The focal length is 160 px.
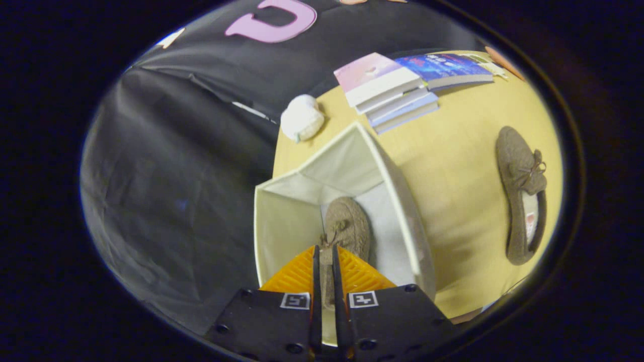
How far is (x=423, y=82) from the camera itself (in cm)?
21.2

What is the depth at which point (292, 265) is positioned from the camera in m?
0.108

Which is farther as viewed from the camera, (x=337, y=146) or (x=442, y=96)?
(x=442, y=96)

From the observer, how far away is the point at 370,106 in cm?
27.6

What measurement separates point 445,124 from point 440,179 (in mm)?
135

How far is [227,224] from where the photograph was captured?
1.635 feet

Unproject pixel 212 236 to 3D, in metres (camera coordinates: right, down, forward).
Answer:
(-0.389, 0.191, 0.443)

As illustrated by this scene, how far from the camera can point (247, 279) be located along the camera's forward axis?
1.590 feet

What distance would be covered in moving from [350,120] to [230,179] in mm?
472

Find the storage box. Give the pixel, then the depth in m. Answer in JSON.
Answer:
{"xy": [287, 226], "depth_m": 0.269}

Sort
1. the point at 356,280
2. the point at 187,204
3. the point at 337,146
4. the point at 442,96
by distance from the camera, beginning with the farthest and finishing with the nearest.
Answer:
1. the point at 187,204
2. the point at 442,96
3. the point at 337,146
4. the point at 356,280

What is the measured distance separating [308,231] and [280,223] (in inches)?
2.65

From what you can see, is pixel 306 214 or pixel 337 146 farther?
pixel 306 214

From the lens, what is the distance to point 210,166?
1.577 ft

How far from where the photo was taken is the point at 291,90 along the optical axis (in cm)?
62.1

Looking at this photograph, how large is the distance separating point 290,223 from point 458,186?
299 millimetres

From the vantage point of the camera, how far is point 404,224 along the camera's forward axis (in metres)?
0.105

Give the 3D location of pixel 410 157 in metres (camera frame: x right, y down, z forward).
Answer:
(0.160, -0.066, 0.278)
